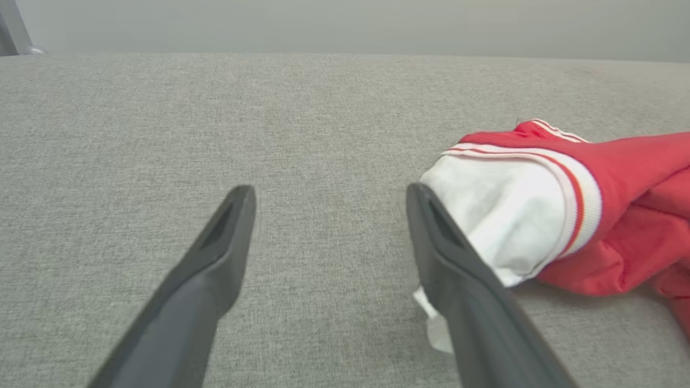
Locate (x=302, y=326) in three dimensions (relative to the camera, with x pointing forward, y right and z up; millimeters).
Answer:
(169, -19, -57)

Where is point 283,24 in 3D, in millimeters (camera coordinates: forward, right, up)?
(569, -94, 260)

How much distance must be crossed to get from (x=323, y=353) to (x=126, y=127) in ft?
0.641

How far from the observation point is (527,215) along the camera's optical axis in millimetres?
151

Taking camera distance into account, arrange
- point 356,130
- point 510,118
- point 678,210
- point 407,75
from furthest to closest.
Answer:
point 407,75, point 510,118, point 356,130, point 678,210

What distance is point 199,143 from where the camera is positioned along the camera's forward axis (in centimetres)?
24.1

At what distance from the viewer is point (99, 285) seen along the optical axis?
0.167 meters

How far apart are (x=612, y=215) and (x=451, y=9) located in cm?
51.5

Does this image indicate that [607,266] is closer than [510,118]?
Yes

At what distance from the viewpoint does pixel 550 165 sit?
0.528 ft

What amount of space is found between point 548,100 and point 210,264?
1.135 feet

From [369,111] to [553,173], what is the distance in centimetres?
15.8

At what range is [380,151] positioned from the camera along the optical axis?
255 millimetres

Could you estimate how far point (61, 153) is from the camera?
222 millimetres

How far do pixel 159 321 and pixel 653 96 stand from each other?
0.469 metres

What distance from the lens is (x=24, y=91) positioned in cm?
27.1

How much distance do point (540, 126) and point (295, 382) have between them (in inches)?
9.04

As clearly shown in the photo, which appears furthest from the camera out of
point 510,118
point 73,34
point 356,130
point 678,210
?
point 73,34

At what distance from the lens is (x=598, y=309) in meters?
0.194

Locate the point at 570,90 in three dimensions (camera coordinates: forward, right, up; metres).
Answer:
(0.363, 0.208, 0.096)

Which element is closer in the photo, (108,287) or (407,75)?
(108,287)

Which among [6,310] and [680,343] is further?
[680,343]

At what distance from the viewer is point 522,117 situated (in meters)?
0.310
